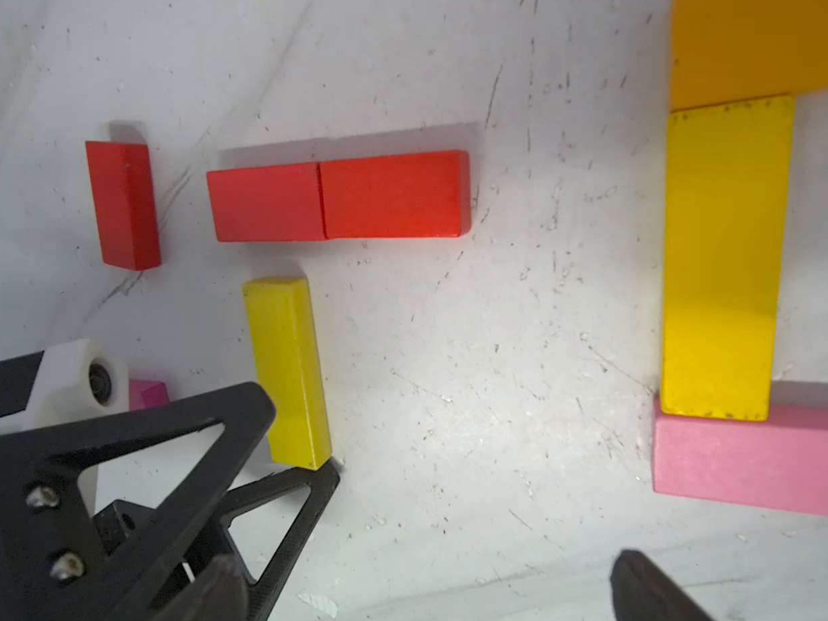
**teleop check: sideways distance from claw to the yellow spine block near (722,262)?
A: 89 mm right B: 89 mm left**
A

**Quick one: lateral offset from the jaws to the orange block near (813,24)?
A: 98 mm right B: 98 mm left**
A

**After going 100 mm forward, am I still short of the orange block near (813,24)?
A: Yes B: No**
B

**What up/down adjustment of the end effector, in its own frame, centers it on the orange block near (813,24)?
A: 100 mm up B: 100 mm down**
A

